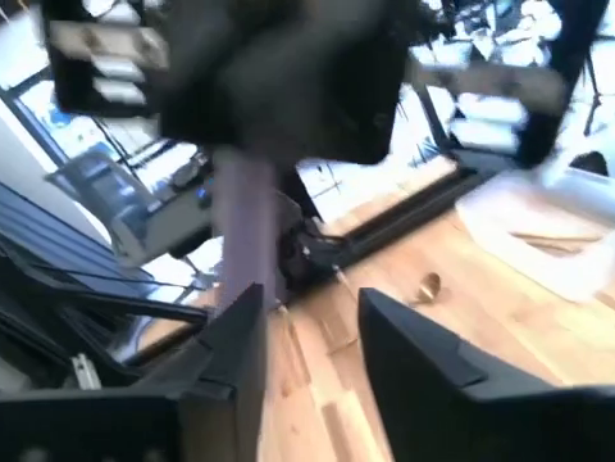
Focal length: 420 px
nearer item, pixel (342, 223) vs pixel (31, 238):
pixel (342, 223)
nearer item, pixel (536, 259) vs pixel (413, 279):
pixel (536, 259)
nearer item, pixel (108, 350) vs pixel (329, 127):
pixel (329, 127)
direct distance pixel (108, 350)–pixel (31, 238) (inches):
95.8
